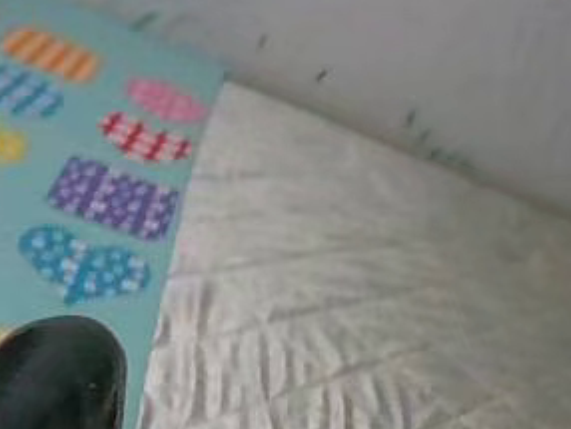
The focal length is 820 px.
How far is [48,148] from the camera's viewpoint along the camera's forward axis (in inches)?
37.95

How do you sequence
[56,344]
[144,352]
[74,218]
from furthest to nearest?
[74,218] → [144,352] → [56,344]

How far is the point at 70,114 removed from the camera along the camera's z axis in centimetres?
105.8

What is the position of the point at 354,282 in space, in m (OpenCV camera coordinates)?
(0.083, 0.083, 0.978)

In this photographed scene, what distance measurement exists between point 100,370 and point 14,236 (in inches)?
29.05

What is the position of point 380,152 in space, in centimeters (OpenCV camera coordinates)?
(16.6, -10.5, 143.8)

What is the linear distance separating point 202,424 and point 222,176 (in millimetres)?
485

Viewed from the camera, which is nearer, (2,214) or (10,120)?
(2,214)

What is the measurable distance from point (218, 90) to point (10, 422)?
1.316m

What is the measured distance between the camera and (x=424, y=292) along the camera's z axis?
103.1cm

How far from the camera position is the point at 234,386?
28.15 inches

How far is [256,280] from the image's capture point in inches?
35.18

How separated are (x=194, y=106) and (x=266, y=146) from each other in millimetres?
122

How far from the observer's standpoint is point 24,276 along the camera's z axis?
742 millimetres

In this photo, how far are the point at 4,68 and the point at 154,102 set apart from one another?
0.205 metres

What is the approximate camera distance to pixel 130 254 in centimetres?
84.0

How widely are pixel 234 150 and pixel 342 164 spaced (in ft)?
0.678

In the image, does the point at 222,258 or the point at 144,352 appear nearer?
the point at 144,352

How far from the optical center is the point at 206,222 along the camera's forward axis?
96.7 cm

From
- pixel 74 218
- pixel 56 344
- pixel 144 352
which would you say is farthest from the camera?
pixel 74 218

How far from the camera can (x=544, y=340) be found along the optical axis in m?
1.046

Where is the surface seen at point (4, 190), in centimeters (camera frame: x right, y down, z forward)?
(-28.4, -2.2, 85.3)

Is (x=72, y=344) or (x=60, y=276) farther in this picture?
(x=60, y=276)
